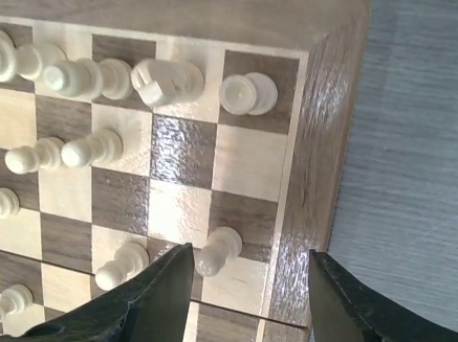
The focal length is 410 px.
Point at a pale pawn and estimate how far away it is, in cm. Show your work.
Pixel: (223, 247)
Edge pixels: (207, 240), (226, 262)
Size in pixels = sqrt((226 - 207)^2 + (262 - 240)^2) = 29 px
Actual size: about 1.3 cm
Depth = focal length * actual size / size in pixels = 410 * 1.3 / 29 = 18.4 cm
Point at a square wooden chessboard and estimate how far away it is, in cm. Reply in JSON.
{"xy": [199, 168], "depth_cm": 18.3}
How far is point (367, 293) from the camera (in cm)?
10.0
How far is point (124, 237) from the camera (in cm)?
20.3
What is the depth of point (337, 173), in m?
0.170
